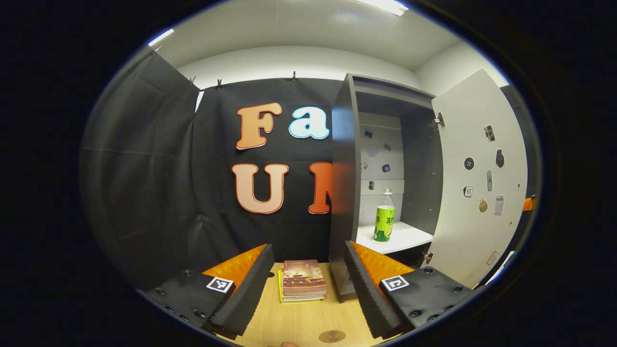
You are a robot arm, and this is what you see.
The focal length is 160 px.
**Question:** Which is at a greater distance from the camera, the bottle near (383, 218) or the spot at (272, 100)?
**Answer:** The spot at (272, 100) is further.

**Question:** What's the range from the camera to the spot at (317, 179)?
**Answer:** Roughly 79.0 centimeters from the viewpoint.

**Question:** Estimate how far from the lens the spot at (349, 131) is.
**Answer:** That's 42.3 centimeters.

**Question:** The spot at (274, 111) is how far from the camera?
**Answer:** The spot at (274, 111) sits about 84.0 centimeters away.

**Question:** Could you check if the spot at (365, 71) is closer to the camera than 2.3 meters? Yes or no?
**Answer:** yes

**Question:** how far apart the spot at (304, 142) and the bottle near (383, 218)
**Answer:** I get 59.2 centimeters.

